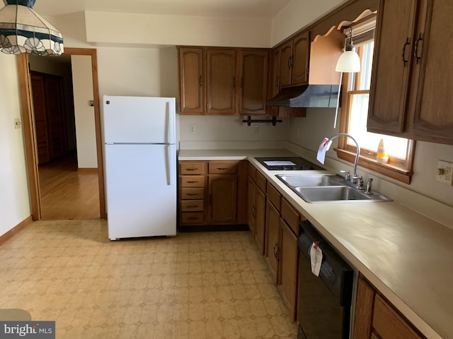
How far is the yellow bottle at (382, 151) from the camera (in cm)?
208.4
